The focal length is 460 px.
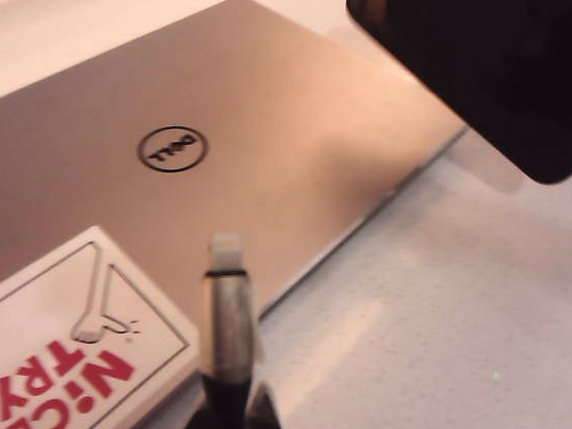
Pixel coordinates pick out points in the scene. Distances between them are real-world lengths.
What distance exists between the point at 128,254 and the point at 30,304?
1.87 inches

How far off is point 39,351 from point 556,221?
0.291 metres

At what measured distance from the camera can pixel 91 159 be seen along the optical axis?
0.886 feet

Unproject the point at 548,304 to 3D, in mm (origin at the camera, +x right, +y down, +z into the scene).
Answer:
(141, 48, 252)

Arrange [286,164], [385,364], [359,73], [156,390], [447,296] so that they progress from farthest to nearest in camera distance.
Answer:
[359,73] → [286,164] → [447,296] → [385,364] → [156,390]

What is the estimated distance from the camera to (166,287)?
0.723ft

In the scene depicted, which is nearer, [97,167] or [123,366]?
[123,366]

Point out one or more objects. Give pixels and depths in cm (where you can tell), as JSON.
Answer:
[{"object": "phone", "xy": [500, 61]}, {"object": "pale sticker", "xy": [49, 369], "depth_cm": 19.3}, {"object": "plug", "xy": [230, 295]}]

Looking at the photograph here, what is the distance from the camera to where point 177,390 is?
19.6 cm

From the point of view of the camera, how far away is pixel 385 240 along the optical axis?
0.895 ft

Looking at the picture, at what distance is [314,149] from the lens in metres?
0.286

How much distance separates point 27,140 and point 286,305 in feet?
0.597

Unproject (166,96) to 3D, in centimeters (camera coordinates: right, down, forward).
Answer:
(-7.9, -7.8, 31.0)

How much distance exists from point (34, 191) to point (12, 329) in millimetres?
82

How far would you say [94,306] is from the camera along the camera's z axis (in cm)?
21.2

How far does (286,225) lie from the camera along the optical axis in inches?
9.80

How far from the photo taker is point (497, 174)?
31.2cm

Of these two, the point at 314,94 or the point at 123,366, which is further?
the point at 314,94
